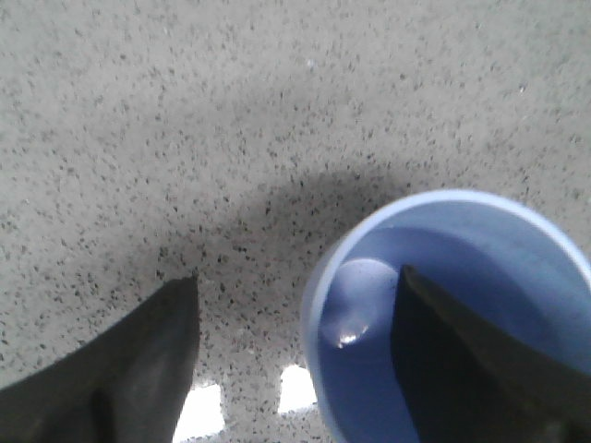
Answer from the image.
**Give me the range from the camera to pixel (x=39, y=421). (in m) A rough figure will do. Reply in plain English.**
The distance from the camera to pixel (x=39, y=421) is 0.06 m.

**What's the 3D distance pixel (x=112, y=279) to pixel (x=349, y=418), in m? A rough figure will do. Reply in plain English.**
Measured point to point, pixel (x=112, y=279) and pixel (x=349, y=418) are 0.13 m apart.

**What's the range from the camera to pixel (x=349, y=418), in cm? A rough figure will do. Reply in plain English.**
From the viewpoint of this photo, pixel (x=349, y=418) is 13 cm away.

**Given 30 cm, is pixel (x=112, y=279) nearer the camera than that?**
yep

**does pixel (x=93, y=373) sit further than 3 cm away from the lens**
yep

